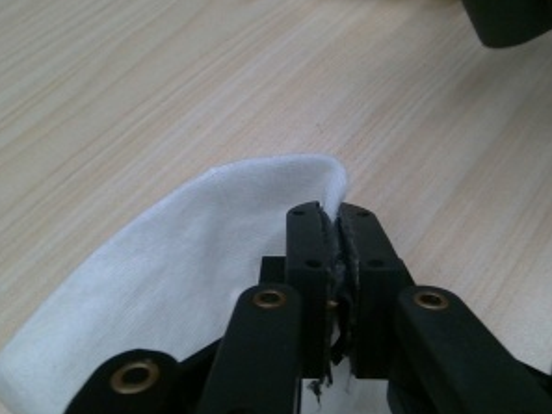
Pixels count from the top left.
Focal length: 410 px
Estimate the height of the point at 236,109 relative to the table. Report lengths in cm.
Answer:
0.0 cm
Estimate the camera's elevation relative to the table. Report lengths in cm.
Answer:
12.4 cm
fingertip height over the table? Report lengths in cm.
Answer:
2.0 cm
